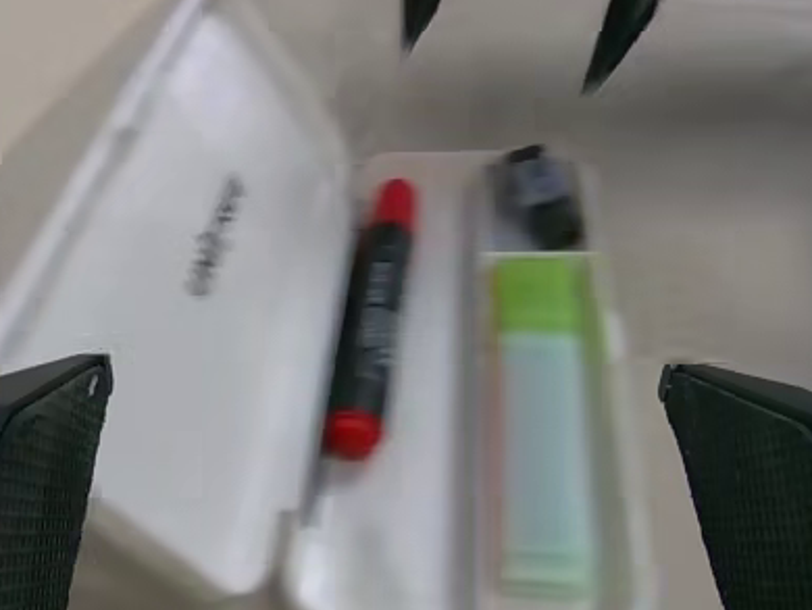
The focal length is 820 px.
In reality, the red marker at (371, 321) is 1.7 cm wide.
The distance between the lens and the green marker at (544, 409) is 22.3 cm.
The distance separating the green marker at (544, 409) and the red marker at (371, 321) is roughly 6.0 cm.
